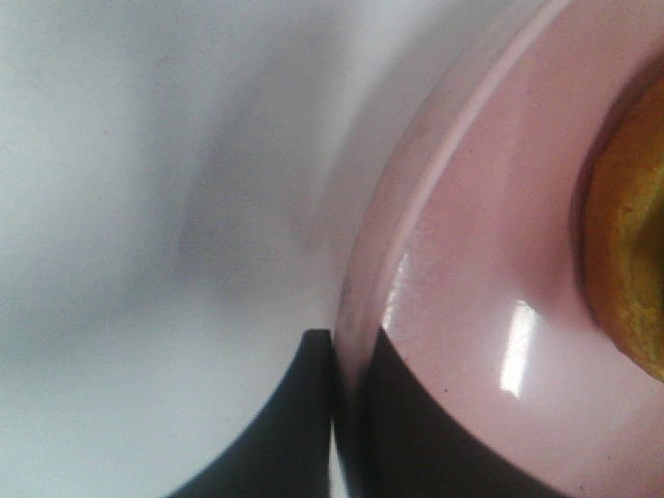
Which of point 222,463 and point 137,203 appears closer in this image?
point 222,463

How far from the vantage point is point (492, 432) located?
14.6cm

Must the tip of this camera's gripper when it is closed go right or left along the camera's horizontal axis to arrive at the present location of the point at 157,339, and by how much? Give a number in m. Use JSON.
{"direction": "left", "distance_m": 0.047}

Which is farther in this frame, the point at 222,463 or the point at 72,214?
the point at 72,214

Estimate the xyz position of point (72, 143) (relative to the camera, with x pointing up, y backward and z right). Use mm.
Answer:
(19, -118, -59)

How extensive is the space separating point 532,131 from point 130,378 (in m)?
0.122

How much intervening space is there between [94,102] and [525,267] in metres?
0.114

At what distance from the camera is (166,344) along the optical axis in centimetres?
14.2

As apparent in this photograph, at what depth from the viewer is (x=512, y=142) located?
126 mm

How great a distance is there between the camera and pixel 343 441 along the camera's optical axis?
0.099 metres

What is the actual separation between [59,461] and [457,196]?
123 millimetres

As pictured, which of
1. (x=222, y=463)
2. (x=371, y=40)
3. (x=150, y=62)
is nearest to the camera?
(x=222, y=463)

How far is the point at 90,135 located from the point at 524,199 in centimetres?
10.6

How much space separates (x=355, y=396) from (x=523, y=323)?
0.071m

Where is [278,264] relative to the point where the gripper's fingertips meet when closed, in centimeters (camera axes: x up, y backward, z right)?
(2.1, -3.2, -1.6)

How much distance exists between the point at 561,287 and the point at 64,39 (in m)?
0.137

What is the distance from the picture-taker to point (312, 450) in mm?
72

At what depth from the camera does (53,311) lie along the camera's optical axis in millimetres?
126

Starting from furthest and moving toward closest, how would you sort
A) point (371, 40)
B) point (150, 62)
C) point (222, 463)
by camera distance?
point (371, 40) > point (150, 62) > point (222, 463)

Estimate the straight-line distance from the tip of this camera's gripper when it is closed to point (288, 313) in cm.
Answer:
4.1

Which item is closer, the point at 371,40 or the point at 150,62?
the point at 150,62

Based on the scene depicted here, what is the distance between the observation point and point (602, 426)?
0.527ft

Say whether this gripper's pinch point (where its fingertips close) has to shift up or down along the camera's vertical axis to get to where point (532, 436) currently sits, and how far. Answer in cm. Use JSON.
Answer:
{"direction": "down", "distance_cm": 2.9}

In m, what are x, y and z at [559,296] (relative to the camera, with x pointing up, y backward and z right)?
(-0.018, -0.145, 0.063)

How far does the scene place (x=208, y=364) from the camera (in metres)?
0.150

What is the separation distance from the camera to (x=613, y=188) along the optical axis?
13.3cm

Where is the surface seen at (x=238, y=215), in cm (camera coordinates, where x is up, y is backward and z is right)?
(0.4, -14.2, -2.6)
